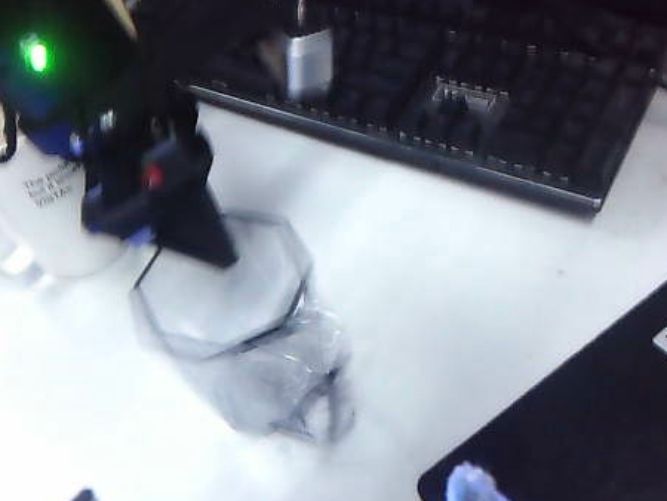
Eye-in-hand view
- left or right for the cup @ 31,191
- left
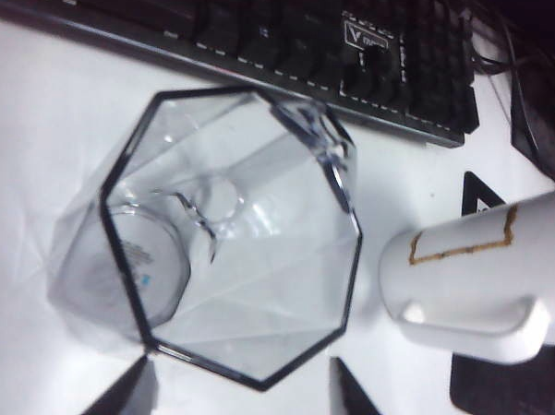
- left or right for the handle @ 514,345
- right
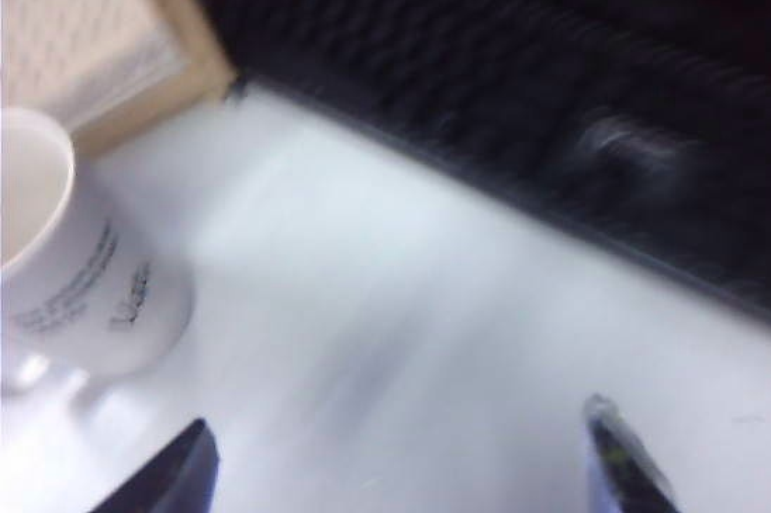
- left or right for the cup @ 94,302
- left
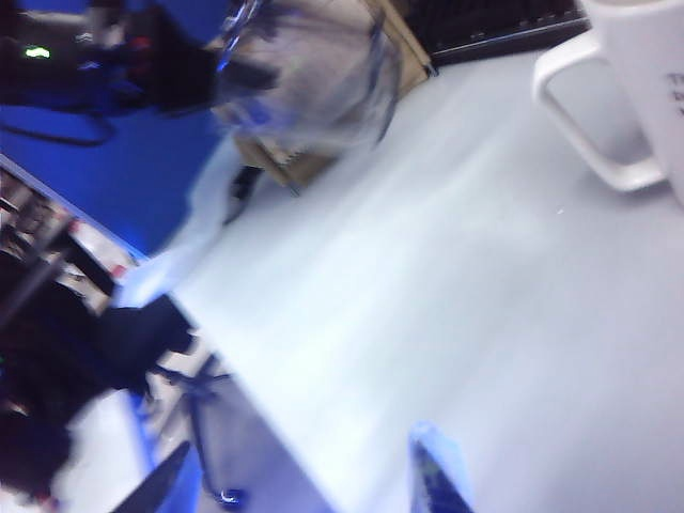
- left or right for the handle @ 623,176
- right
